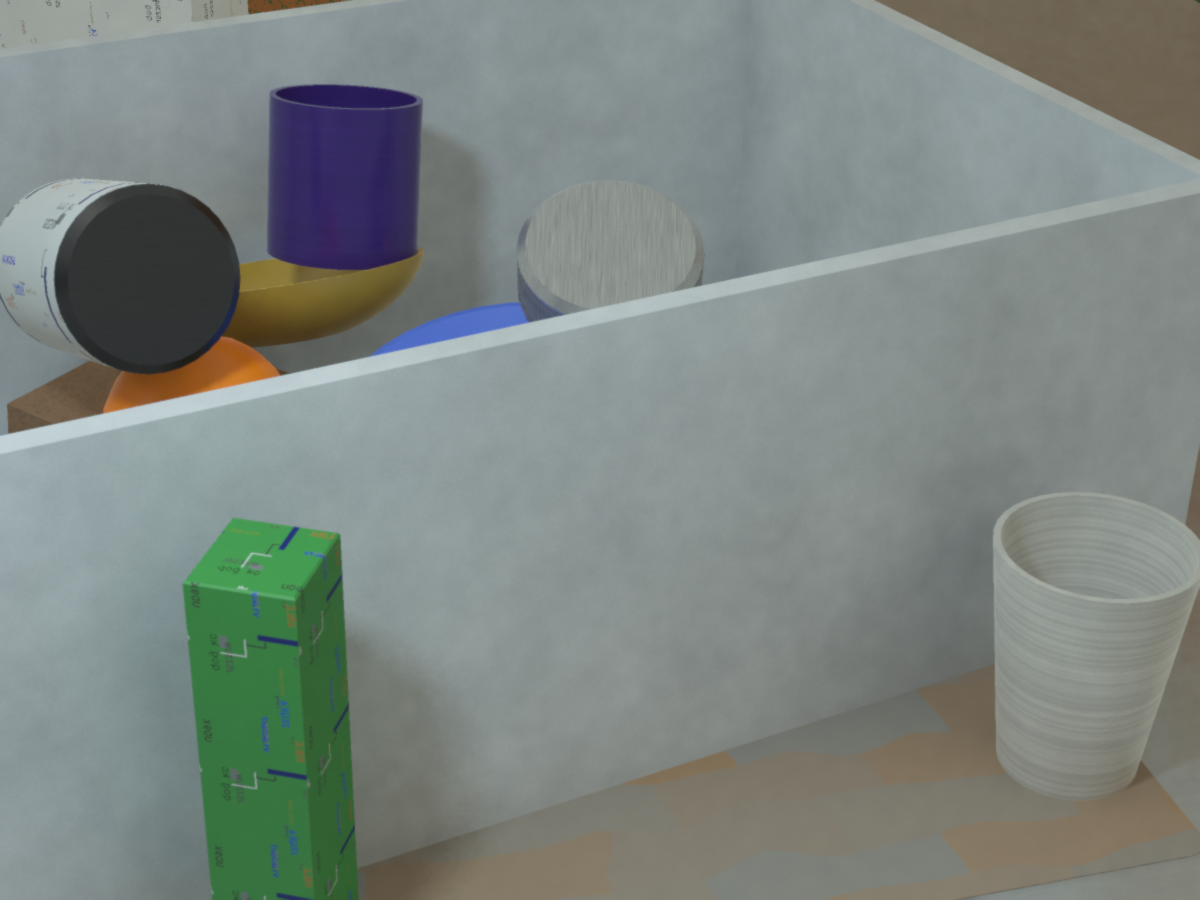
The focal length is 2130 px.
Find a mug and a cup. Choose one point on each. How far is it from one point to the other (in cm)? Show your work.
Mug: at (343, 175), depth ~ 101.5 cm
Cup: at (1082, 646), depth ~ 85.0 cm
Offset across the image ~ 37.8 cm
Depth offset = 101.5 - 85.0 = 16.5 cm
Straight-line distance = sqrt(offset across the image**2 + depth offset**2) = sqrt(37.8**2 + 16.5**2) = 41.2 cm
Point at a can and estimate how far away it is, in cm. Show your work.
Position in the image: (605, 249)
Opposite edges: (517, 261), (694, 223)
Apparent span = sqrt((694 - 517)**2 + (261 - 223)**2) = 181 px
True span ~ 8.3 cm
Distance = focal length * true span / apparent span = 2130 * 8.3 / 181 = 97.7 cm
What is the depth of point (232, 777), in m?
0.729
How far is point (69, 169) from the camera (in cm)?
107.7
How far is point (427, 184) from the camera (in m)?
1.180
